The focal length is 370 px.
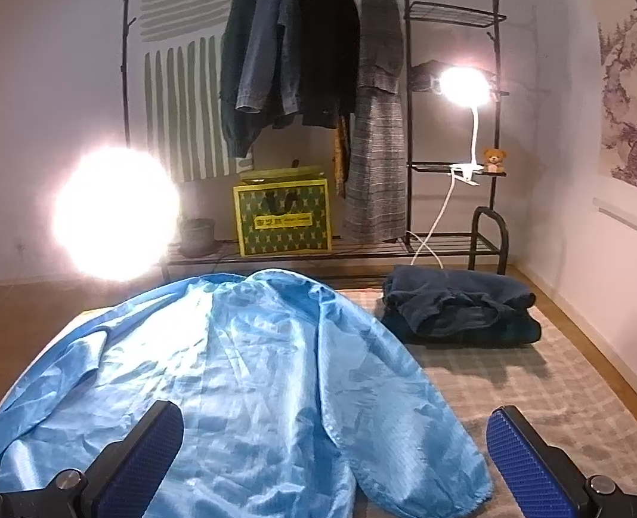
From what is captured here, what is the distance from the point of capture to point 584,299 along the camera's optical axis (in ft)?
3.85

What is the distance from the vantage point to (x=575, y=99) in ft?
3.76

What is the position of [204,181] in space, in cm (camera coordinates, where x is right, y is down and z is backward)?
(-46.6, -32.2, -143.7)

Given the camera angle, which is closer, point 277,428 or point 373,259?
point 277,428

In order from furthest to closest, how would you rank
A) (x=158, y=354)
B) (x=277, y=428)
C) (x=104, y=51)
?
(x=104, y=51), (x=158, y=354), (x=277, y=428)

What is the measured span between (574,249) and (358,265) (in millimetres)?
922

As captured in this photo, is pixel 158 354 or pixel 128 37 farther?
pixel 128 37

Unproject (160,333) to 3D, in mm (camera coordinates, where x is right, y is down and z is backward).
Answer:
(-341, 154, -727)

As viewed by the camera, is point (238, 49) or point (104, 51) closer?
point (238, 49)

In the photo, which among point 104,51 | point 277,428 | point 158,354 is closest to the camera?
point 277,428

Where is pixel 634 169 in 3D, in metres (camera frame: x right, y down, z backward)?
(1.025, -0.329, -0.849)

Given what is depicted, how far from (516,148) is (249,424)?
1.72 m

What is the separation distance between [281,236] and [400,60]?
2.409ft

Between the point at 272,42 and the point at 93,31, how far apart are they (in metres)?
0.99

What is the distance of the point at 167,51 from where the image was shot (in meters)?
1.16

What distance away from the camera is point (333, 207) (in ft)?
4.48

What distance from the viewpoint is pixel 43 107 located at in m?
1.46

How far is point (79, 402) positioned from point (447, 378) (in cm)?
65.6

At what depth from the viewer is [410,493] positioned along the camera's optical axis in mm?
341

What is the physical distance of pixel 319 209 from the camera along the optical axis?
130.3 cm

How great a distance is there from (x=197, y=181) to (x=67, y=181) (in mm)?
888

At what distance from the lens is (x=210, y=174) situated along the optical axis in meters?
1.33

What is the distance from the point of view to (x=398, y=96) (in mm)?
1099
